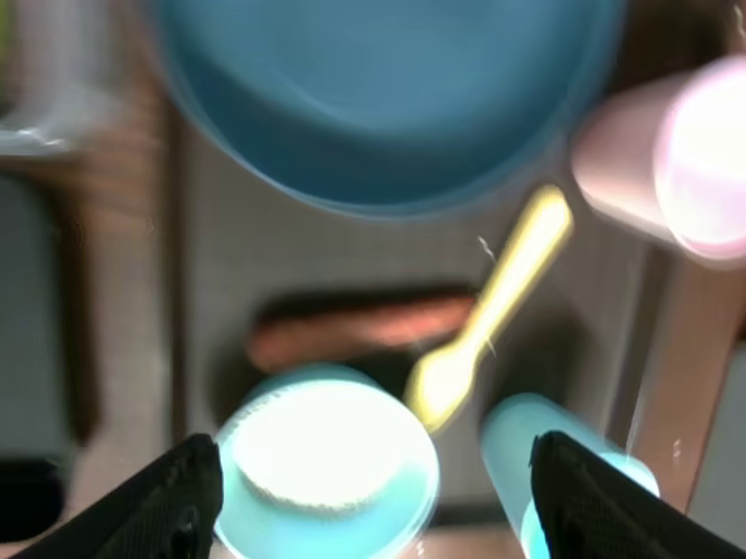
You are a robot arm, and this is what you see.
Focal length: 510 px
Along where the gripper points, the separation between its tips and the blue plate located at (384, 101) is 20.6 cm.
